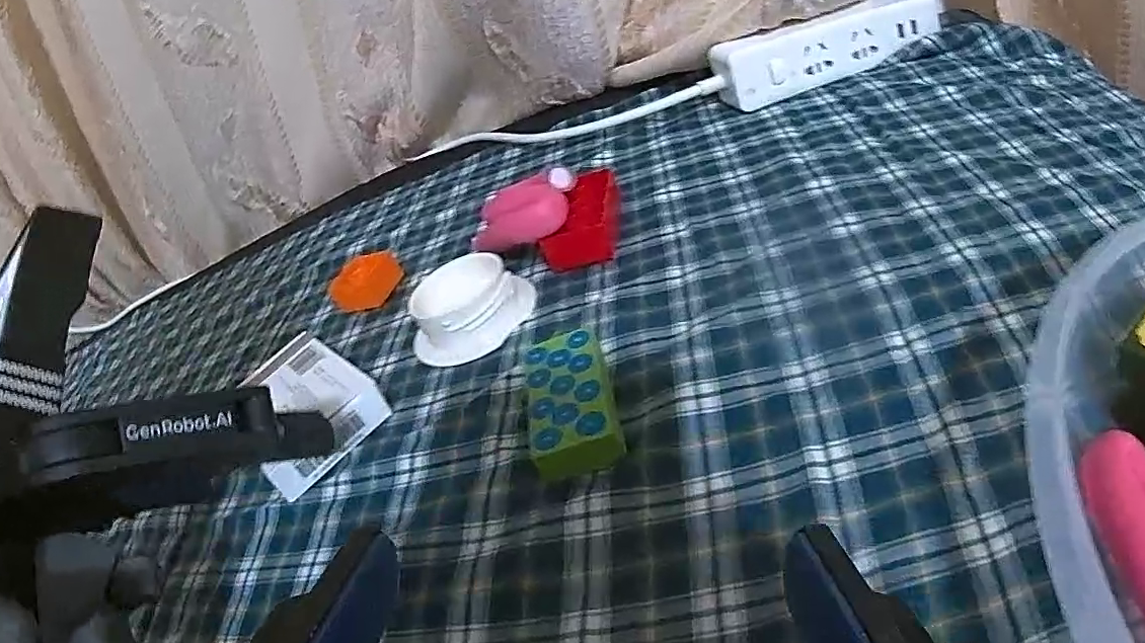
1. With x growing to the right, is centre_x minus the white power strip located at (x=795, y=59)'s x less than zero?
yes
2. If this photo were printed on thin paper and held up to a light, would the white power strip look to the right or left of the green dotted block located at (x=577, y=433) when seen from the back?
left
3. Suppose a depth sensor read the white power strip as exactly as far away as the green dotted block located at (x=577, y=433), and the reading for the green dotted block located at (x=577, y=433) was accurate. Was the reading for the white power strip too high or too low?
too low
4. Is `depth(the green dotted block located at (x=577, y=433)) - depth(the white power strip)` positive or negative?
negative
